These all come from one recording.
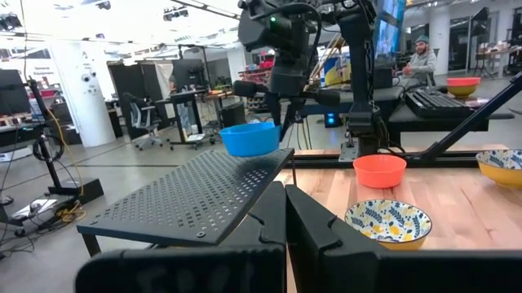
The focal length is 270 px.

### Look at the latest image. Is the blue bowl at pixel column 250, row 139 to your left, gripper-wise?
Yes

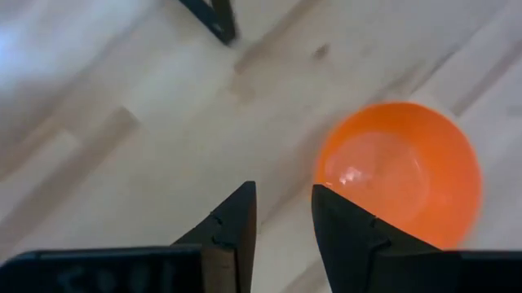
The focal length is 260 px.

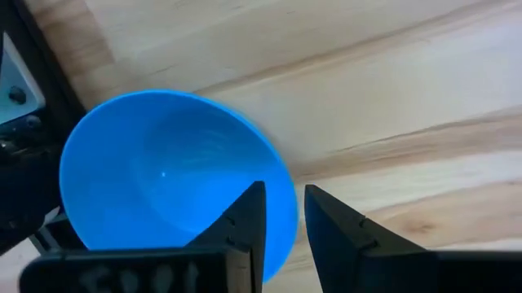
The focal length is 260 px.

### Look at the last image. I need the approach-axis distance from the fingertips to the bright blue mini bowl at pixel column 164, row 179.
0.056m

